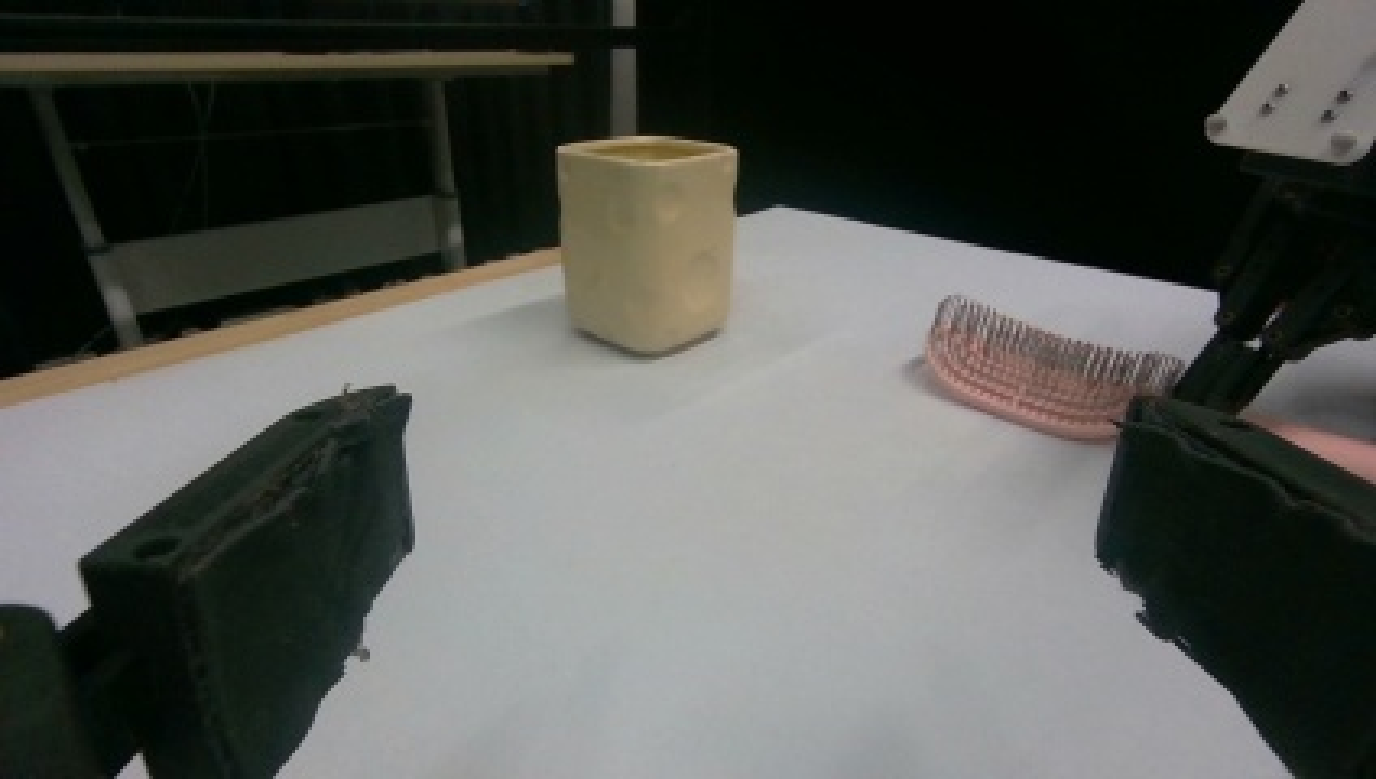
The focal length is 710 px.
Prompt: I need the width of the cup. In inches, please. Digits only.
Response: 3.8

